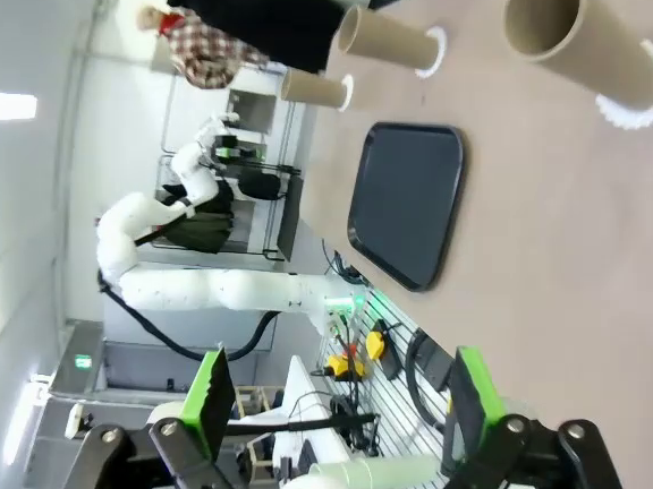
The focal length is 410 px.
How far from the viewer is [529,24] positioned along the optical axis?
0.28 metres

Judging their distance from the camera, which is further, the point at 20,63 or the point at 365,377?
the point at 20,63

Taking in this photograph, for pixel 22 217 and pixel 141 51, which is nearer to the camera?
pixel 22 217

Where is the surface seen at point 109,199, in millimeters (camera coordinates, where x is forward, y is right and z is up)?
(4030, -2363, 490)

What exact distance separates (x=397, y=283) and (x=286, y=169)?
156.78 inches

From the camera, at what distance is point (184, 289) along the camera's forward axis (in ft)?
3.29

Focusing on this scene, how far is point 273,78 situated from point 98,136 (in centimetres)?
202.7

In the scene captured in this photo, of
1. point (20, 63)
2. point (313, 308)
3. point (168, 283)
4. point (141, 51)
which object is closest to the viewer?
point (168, 283)

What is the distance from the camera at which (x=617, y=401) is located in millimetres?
298

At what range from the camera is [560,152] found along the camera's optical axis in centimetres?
39.5

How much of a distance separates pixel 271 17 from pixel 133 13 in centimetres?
301.7

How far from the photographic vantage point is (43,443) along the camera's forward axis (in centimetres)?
262.5

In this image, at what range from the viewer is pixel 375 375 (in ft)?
3.32

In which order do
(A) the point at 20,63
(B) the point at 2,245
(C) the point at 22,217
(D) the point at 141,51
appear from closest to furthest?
(A) the point at 20,63
(B) the point at 2,245
(C) the point at 22,217
(D) the point at 141,51

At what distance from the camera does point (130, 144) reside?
3967mm

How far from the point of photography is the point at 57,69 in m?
2.94

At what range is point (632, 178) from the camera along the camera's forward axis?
0.31m

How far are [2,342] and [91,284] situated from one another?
1819 millimetres

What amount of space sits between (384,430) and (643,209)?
2.702 feet

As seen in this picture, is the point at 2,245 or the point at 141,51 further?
the point at 141,51

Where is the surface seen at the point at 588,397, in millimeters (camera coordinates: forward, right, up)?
(329, 260, -152)

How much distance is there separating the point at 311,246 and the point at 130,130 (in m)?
2.32

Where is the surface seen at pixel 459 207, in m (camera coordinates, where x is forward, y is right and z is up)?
(0.559, 0.188, 0.052)
